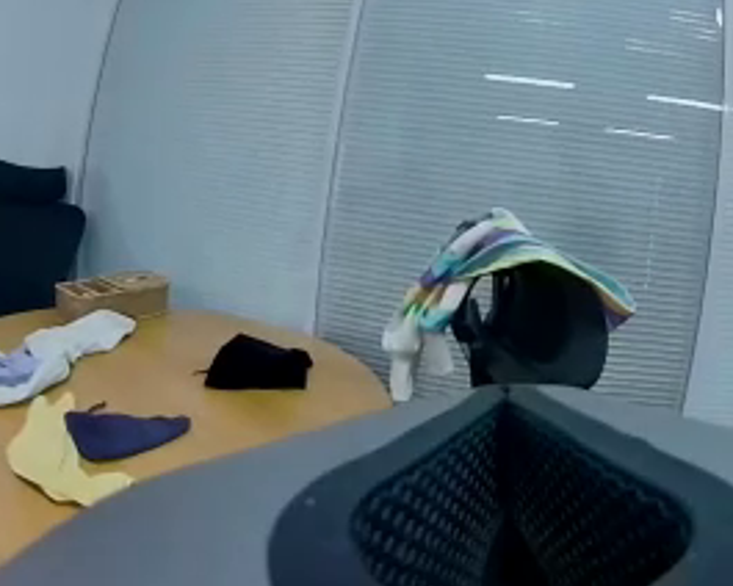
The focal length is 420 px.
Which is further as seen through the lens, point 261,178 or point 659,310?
point 261,178

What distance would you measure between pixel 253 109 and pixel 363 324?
728mm

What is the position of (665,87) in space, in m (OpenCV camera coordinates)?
(0.770, -0.522, 0.810)

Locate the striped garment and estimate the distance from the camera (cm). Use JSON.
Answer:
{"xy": [502, 263], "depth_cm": 45.8}

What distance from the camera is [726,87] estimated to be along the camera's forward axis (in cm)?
73.6

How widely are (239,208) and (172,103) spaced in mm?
461

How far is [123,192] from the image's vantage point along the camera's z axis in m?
1.467

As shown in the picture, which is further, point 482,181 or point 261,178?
point 261,178

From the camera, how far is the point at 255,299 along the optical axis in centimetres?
132.8

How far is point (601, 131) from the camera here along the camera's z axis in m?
0.901

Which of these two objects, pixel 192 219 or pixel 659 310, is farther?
pixel 192 219

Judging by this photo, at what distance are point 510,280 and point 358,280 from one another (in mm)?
719

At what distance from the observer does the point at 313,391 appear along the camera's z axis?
936mm

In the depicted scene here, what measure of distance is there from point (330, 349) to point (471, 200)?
54.7 centimetres

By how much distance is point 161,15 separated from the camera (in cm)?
131.2

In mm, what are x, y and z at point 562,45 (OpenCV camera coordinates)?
(501, -654, 889)

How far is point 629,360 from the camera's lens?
0.996 meters

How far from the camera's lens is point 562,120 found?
93.3 cm
